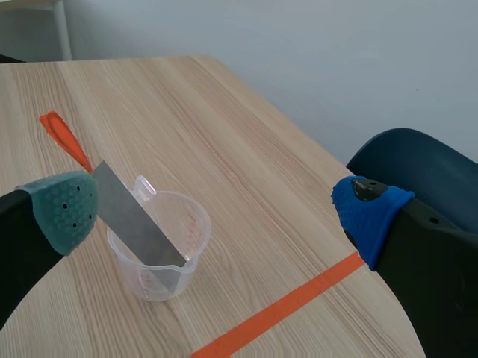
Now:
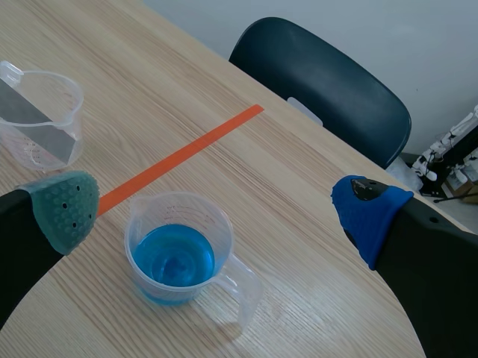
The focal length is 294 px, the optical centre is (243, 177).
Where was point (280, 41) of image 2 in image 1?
[413, 156]
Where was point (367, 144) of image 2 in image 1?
out of view
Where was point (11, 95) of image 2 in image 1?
[139, 216]
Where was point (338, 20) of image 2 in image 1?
[466, 124]
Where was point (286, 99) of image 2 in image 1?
hidden
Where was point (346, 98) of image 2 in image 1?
out of view
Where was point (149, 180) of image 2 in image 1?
[259, 331]
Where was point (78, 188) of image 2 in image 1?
on the gripper
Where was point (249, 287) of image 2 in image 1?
out of view
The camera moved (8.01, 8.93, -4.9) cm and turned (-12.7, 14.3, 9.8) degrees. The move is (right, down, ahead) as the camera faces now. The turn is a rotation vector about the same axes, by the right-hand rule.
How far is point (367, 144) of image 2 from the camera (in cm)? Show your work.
Match in image 1: out of view, so can't triangulate
Depth by eye: about 57.2 cm
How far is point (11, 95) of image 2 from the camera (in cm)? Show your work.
Match in image 1: (139, 216)
Lens distortion: too large to triangulate
Depth by eye: about 31.1 cm
